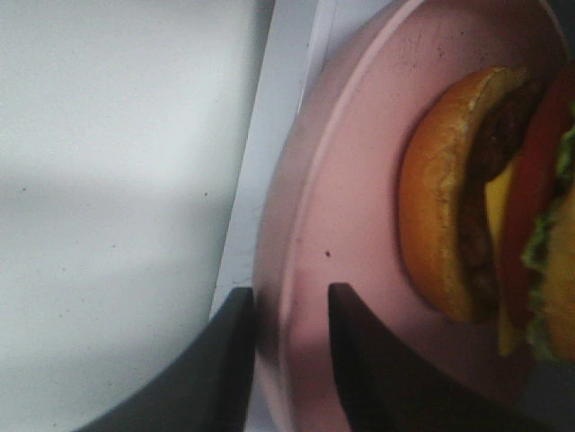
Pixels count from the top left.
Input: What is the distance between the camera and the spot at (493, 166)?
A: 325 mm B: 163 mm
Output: B
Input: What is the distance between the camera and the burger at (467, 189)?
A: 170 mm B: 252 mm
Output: A
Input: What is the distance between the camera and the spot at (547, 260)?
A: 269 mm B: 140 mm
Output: B
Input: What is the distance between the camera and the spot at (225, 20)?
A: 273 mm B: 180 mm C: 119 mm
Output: B
